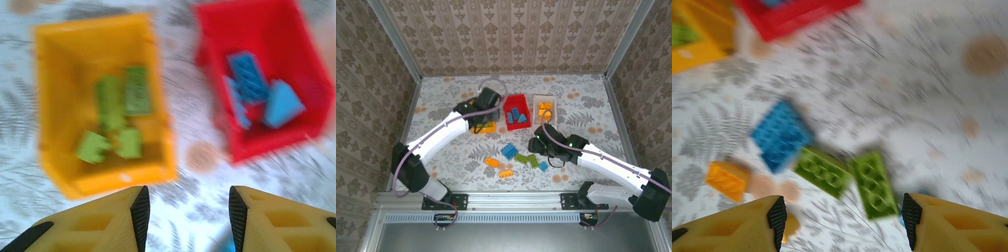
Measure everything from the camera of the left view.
Up/down to aim the gripper at the red bin near (298, 45) (camera frame):
up
hand lateral shift for the yellow-orange bin near (52, 91):
5.3 inches to the left
lateral move to align with the red bin near (298, 45):
5.1 inches to the right
